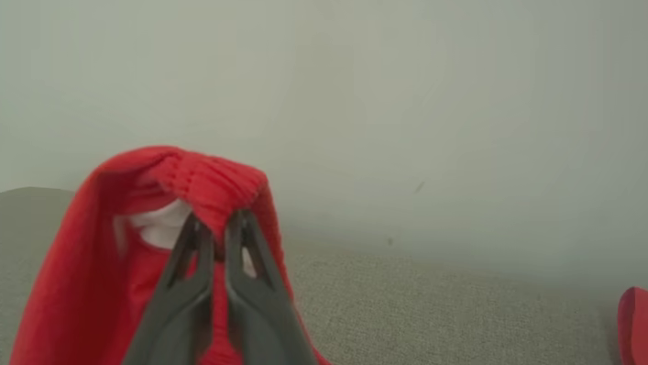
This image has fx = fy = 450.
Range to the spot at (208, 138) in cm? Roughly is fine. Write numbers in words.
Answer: sixty-one centimetres
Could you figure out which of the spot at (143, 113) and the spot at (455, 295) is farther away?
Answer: the spot at (143, 113)
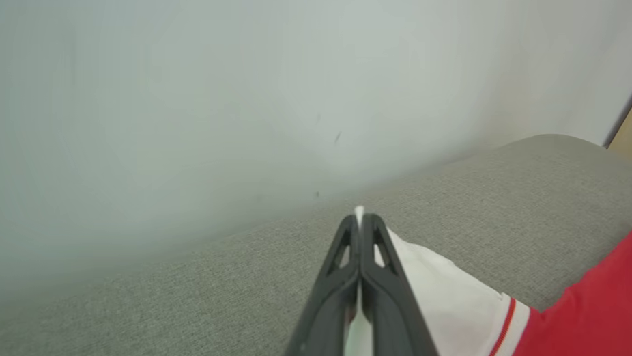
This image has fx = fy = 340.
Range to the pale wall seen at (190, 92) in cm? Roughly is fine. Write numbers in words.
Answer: thirty-five centimetres
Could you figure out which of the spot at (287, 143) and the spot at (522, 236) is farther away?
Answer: the spot at (287, 143)
